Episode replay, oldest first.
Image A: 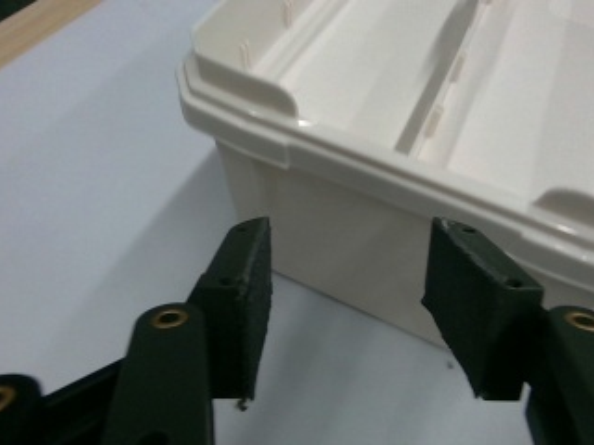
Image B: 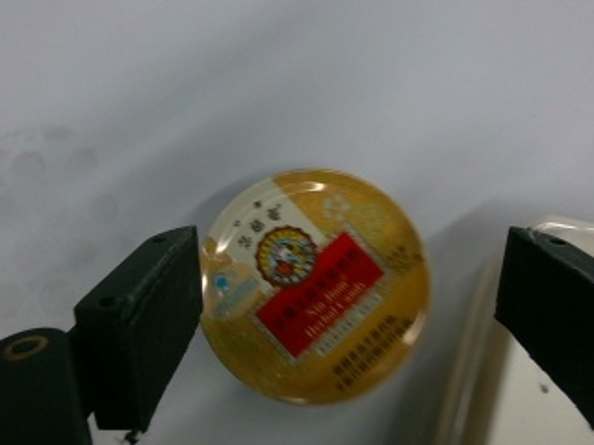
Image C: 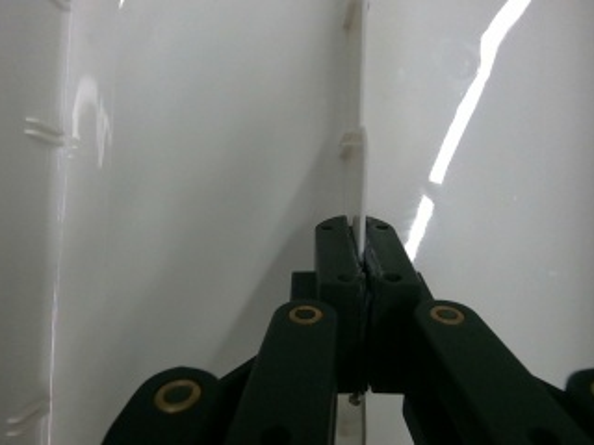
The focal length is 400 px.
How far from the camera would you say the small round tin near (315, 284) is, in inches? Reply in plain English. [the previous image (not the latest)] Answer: About 4.7 inches.
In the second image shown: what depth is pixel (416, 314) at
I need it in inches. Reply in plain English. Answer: Around 4.7 inches.
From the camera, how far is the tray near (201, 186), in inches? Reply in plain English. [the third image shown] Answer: Close to 6.7 inches.
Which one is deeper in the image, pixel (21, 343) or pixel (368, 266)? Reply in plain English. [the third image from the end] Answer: The more distant is pixel (21, 343).
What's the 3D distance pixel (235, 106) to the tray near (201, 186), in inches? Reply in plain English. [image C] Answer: About 1.4 inches apart.
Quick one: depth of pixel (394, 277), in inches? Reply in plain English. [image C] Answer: About 3.3 inches.
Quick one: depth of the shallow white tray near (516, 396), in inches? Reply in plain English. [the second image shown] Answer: That's 5.5 inches.
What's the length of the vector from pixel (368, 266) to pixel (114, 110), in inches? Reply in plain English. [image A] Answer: It's about 9.8 inches.
